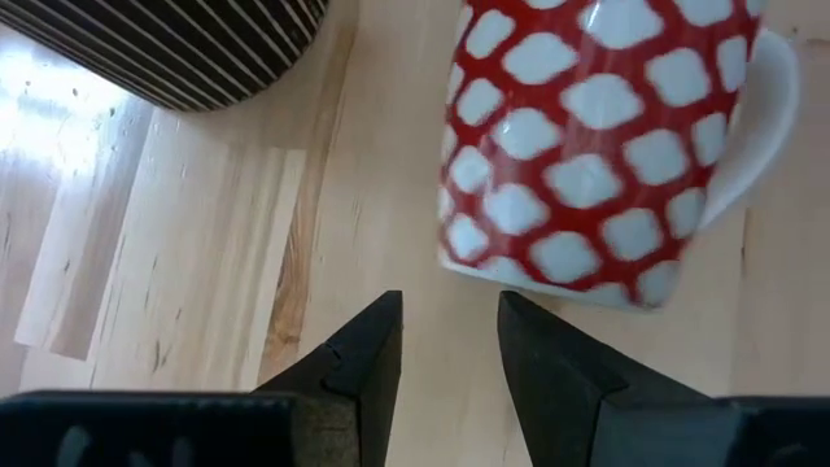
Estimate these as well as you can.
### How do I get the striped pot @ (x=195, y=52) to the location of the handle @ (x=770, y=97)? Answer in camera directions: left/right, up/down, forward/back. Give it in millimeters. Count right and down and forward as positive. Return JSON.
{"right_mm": 216, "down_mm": 21, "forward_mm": -9}

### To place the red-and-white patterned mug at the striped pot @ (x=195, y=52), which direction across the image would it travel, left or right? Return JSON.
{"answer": "left"}

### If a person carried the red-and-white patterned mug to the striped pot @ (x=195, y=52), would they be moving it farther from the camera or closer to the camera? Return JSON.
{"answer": "farther"}

